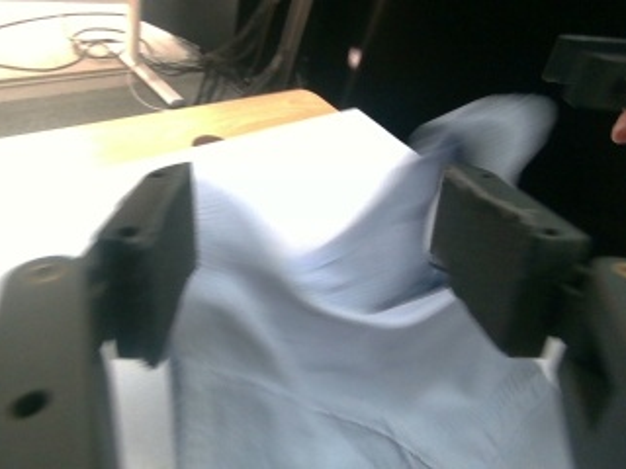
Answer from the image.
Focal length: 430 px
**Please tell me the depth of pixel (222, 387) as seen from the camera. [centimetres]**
24.1 centimetres.

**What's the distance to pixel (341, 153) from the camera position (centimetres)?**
53.6 centimetres.

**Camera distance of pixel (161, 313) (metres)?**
0.080 metres.

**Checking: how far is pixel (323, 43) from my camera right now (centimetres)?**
152.4 centimetres.

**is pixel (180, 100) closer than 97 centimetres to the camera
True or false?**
False.

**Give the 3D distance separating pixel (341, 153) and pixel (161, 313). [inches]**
18.7 inches.

